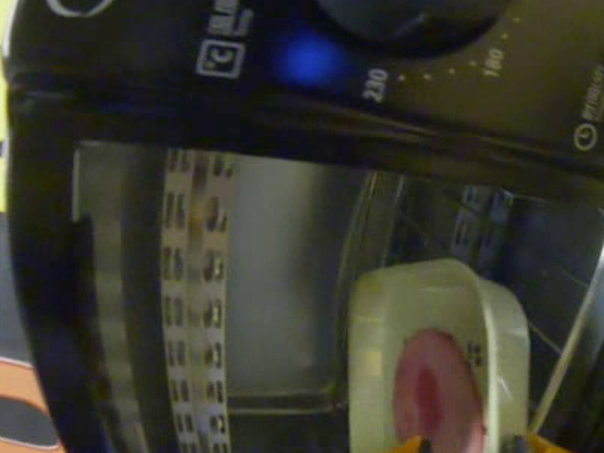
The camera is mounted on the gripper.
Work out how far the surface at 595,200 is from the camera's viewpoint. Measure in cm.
9.8 cm.

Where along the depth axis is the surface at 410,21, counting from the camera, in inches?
2.4 in.

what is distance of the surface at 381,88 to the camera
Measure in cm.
7.5 cm.

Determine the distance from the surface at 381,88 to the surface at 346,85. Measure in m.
0.006 m.

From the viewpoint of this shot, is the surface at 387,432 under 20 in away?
Yep.

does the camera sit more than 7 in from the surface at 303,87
Nope.

